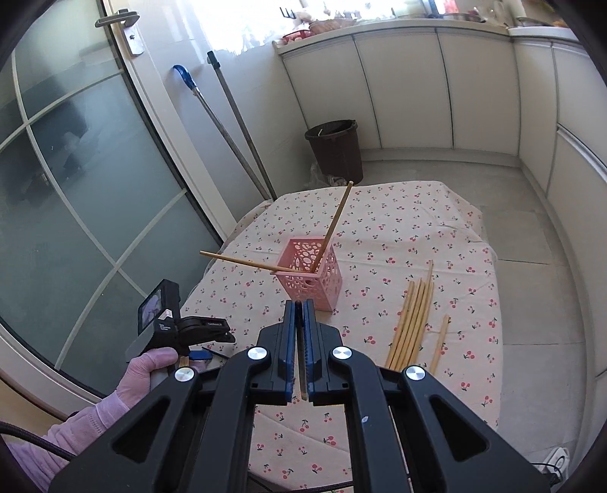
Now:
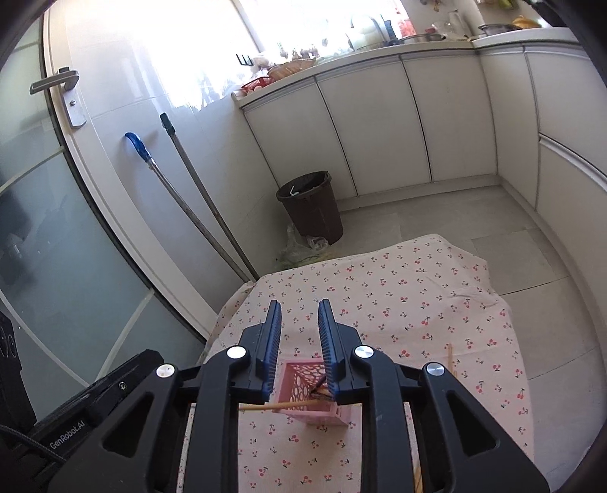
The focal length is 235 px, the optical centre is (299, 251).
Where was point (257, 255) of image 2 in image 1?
[280, 185]
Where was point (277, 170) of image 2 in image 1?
[308, 113]
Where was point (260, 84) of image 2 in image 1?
[300, 36]
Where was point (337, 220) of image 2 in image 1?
[358, 165]
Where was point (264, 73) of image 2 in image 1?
[306, 26]
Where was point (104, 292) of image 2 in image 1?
[143, 184]
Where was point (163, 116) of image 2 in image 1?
[210, 53]
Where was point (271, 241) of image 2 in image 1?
[294, 175]
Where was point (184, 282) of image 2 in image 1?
[213, 188]
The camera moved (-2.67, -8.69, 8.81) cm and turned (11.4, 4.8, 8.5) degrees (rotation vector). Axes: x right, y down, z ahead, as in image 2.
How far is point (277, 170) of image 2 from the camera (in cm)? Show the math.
Match in image 1: (308, 113)
Lens distortion: too large to triangulate
Estimated depth ≈ 119.0 cm
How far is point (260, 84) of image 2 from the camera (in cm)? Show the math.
Match in image 1: (300, 36)
Lens distortion: too large to triangulate
Estimated depth ≈ 96.9 cm
